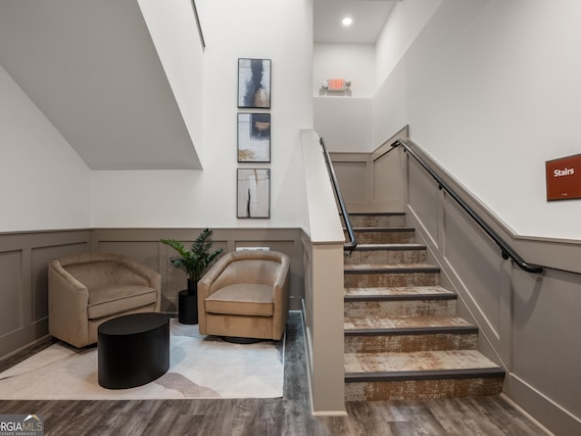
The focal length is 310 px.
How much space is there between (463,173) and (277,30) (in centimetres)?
292

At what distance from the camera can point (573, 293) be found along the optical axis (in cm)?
154

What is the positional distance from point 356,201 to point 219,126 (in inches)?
95.5

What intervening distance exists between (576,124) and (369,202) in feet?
11.2

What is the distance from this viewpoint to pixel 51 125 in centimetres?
332

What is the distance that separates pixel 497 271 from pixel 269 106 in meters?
3.07

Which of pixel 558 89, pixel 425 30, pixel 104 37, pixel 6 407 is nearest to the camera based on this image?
pixel 558 89

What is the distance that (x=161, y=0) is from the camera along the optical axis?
2.61 m

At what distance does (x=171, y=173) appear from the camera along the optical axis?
393 centimetres

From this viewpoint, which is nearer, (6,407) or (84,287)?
(6,407)

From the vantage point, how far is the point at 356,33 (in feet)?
16.0

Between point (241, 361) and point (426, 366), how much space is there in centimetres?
144

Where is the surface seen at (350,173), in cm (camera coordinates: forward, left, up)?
(502, -100, 74)

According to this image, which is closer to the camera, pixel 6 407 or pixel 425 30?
pixel 6 407

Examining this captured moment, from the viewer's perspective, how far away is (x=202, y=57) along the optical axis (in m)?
3.80

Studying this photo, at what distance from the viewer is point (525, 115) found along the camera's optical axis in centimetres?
187

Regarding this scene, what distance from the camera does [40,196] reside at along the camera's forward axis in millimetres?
3137

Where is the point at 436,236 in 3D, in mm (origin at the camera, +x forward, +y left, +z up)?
(2927, -1423, -178)

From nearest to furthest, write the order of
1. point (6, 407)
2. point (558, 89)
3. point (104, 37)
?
point (558, 89)
point (6, 407)
point (104, 37)

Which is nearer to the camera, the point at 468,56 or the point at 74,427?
the point at 74,427

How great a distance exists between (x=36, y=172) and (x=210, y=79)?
2.10 metres

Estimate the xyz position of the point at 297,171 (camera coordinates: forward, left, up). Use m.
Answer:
(3.84, -0.10, 0.59)

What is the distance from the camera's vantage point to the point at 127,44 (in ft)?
8.20
